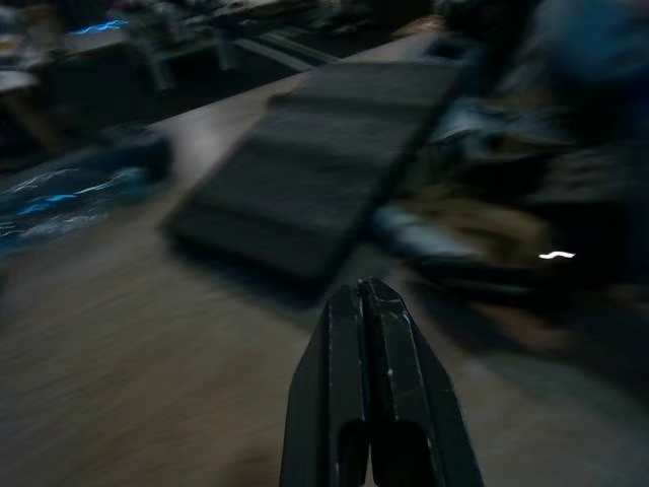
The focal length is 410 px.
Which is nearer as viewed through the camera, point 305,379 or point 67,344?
point 305,379

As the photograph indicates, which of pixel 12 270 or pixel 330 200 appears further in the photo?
pixel 12 270

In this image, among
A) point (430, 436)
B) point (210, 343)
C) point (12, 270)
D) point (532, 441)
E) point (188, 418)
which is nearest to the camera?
point (430, 436)

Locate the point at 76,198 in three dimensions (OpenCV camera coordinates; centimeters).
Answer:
(-19.5, -3.4, 31.8)

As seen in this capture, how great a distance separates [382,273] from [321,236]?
44 mm

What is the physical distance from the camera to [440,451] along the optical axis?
6.1 cm

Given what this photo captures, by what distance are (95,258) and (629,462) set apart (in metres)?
0.32

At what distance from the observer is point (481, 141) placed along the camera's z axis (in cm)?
29.8

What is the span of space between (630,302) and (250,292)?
0.666ft

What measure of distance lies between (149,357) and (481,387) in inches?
6.64

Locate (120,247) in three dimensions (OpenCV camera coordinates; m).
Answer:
(-0.153, 0.004, 0.303)

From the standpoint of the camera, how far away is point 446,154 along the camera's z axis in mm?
301

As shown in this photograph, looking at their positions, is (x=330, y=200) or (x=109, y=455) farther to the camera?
(x=330, y=200)

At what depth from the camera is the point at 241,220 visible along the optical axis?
10.43 inches

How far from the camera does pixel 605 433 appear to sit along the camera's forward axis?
0.16 meters

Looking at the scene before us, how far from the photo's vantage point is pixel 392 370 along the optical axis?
2.80 inches

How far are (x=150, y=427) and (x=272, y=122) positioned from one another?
0.24 metres

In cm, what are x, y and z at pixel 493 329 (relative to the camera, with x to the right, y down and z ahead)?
(8.2, 4.4, 20.8)

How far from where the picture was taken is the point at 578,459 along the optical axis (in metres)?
0.16

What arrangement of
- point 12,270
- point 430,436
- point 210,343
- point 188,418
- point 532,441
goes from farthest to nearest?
point 12,270 → point 210,343 → point 188,418 → point 532,441 → point 430,436

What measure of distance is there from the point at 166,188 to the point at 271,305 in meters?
0.18

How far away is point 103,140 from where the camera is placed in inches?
14.34

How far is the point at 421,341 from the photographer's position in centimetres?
8.0
